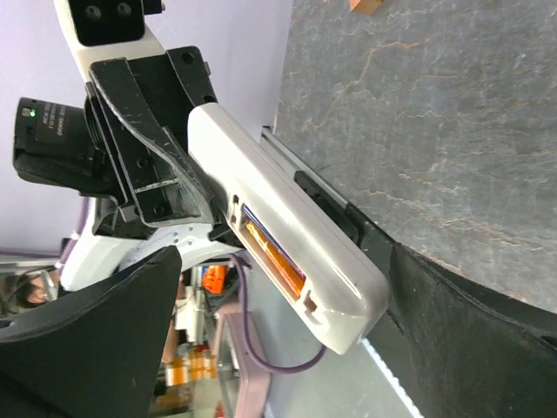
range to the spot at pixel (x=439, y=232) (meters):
0.322
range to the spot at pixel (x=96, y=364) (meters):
0.085
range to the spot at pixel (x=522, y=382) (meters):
0.064
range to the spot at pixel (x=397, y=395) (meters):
0.367
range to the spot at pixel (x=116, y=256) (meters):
0.441
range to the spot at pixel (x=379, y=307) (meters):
0.131
